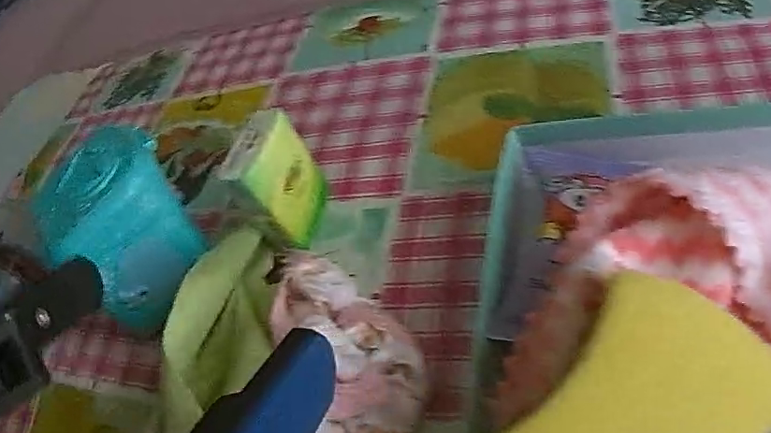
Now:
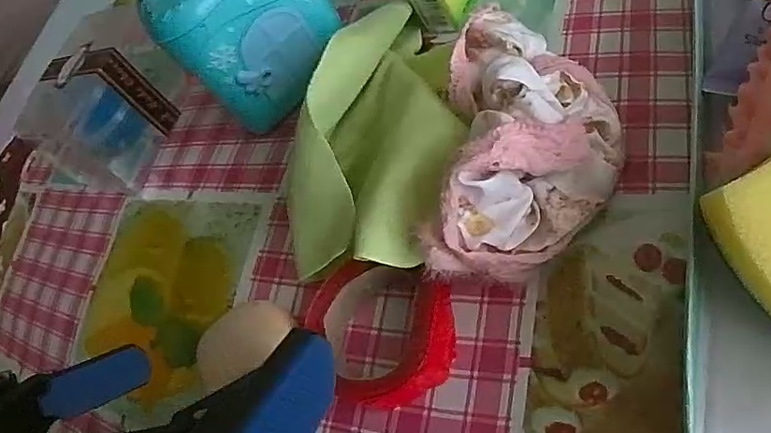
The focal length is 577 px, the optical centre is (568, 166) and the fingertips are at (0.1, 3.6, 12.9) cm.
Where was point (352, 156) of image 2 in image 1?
[211, 378]
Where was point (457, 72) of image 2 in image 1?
[277, 325]
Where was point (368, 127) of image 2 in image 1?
[223, 351]
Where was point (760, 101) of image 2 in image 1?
[532, 352]
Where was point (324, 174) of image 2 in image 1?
[182, 404]
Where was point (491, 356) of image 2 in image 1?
out of view
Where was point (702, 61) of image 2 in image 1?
[488, 308]
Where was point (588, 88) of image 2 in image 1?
[392, 332]
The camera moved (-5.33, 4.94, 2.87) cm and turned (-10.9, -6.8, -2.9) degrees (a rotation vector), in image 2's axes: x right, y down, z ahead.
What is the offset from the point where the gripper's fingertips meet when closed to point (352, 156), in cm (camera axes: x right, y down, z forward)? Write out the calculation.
Same point in image 1: (211, 378)
Lens distortion: too large to triangulate
Depth by eye ≈ 21.0 cm
Right of the camera ≈ -8.3 cm
Down from the camera ≈ -0.4 cm
From the fingertips = (right, down, depth) − fingertips = (-8.3, -0.4, 21.0) − (0.1, 3.6, 12.9) = (-8.4, -4.0, 8.1) cm
Would the fingertips close on that exact spot? no
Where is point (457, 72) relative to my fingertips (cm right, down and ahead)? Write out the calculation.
Same point in image 1: (277, 325)
Lens distortion: too large to triangulate
Depth by eye ≈ 19.0 cm
Right of the camera ≈ -3.8 cm
Down from the camera ≈ -3.2 cm
From the fingertips = (right, down, depth) − fingertips = (-3.8, -3.2, 19.0) − (0.1, 3.6, 12.9) = (-3.9, -6.8, 6.1) cm
Would the fingertips close on that exact spot? no
